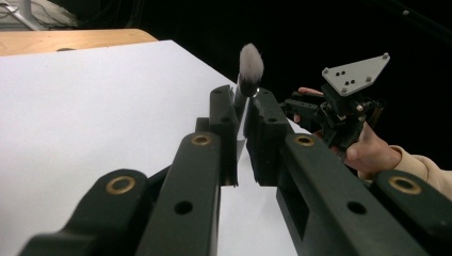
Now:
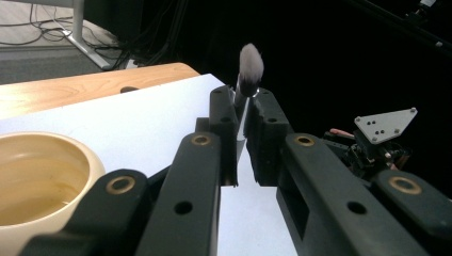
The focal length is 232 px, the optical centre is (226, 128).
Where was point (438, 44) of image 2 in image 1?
[405, 12]
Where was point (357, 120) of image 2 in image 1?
[325, 71]
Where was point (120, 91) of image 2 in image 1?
[56, 51]
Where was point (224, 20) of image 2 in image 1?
out of view
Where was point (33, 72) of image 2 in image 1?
out of view
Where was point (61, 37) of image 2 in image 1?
[5, 14]
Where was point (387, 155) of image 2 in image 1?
[359, 107]
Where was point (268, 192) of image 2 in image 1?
hidden
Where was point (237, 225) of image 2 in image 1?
hidden
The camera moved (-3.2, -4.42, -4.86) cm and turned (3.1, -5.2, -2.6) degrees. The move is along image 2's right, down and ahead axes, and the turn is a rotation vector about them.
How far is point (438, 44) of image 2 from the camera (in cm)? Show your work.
Same point in image 1: (405, 12)
Lens distortion: small
Corrected for the turn = (405, 12) rotated by (-3.1, 5.2, 2.6) degrees = (441, 28)
Shift in y = 28 - 44 = -16 px
Pixels from centre = 28 - 128 = -100 px
Depth = (focal length × move down - pixels from centre × move ahead) / shift = (232 × (-4.42) - (-100) × (-4.86)) / (-16) = (-1025.44 - 486) / (-16) = -1511.44 / (-16) = 94.5 cm
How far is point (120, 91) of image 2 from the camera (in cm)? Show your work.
Same point in image 1: (56, 51)
Lens distortion: small
Corrected for the turn = (56, 51) rotated by (-3.1, 5.2, 2.6) degrees = (92, 62)
Shift in y = 62 - 91 = -29 px
Pixels from centre = 62 - 128 = -66 px
Depth = (focal length × move down - pixels from centre × move ahead) / shift = (232 × (-4.42) - (-66) × (-4.86)) / (-29) = (-1025.44 - 320.76) / (-29) = -1346.2 / (-29) = 46.4 cm
